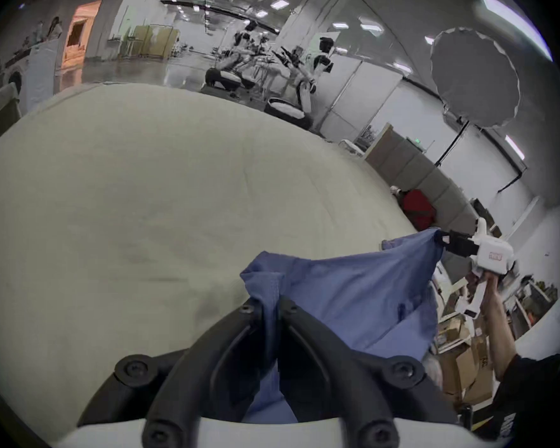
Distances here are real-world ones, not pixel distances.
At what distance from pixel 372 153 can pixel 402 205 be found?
55.3cm

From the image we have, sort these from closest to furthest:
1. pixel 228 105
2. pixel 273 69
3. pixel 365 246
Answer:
pixel 365 246 < pixel 228 105 < pixel 273 69

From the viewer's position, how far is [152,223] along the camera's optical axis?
0.644ft

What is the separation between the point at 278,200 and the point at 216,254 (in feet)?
0.591

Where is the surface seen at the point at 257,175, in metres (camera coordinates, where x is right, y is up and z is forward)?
(-0.049, 0.106, 0.382)

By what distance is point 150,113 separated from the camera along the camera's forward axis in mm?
359

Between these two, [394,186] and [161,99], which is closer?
[161,99]

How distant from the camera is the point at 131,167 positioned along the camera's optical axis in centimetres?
22.9

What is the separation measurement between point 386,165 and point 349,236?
1.070 meters

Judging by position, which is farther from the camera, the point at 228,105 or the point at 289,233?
the point at 228,105

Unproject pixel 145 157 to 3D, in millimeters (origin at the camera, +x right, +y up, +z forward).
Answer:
(-247, 122, 257)

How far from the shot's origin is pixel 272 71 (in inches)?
110.24

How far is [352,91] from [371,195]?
2.988m

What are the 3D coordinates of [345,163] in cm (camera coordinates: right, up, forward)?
(34.9, 31.8, 88.0)

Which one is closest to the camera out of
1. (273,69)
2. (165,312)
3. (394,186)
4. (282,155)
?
(165,312)

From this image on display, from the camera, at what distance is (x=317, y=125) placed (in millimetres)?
3245

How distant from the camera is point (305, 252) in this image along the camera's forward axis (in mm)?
299

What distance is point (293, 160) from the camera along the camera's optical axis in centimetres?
53.7

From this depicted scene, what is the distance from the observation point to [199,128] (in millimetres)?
415

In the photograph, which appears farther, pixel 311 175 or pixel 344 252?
pixel 311 175

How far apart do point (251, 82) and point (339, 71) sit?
7.047 ft

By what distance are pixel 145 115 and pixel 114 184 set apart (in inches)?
12.00

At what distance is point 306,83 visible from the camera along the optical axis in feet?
6.433
